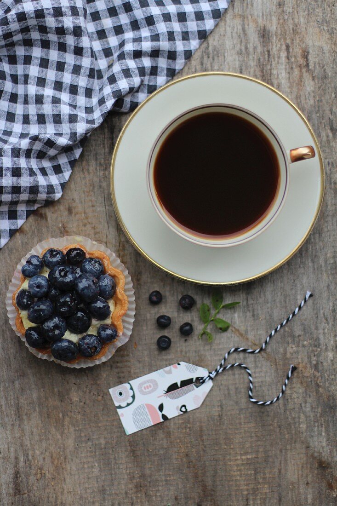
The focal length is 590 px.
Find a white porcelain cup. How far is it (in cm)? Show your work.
Position in the image: (278, 193)
Opposite edges: (154, 207), (312, 146)
Size in the image = sqrt((312 - 154)^2 + (207 - 146)^2) = 169 px
Actual size ≈ 10.6 cm
Depth = focal length * actual size / size in the image = 590 * 10.6 / 169 = 37.0 cm
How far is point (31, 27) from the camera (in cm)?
40.3
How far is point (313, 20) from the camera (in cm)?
41.7
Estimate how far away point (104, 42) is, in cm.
41.5
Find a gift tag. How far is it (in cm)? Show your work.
Position in the image: (183, 387)
Opposite edges: (117, 413), (311, 296)
Size in the image = sqrt((311 - 117)^2 + (413 - 296)^2) = 227 px
Actual size ≈ 16.1 cm
Depth = focal length * actual size / size in the image = 590 * 16.1 / 227 = 41.8 cm
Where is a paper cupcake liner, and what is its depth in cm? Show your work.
Position in the image: (114, 263)
Opposite edges: (32, 249), (119, 345)
Size in the image = sqrt((119 - 32)^2 + (345 - 249)^2) = 130 px
Actual size ≈ 9.1 cm
Depth = focal length * actual size / size in the image = 590 * 9.1 / 130 = 41.3 cm
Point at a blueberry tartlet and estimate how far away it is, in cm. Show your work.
Position in the image: (71, 303)
Opposite edges: (58, 249), (84, 358)
Size in the image = sqrt((84 - 58)^2 + (358 - 249)^2) = 112 px
Actual size ≈ 7.3 cm
Depth = focal length * actual size / size in the image = 590 * 7.3 / 112 = 38.5 cm
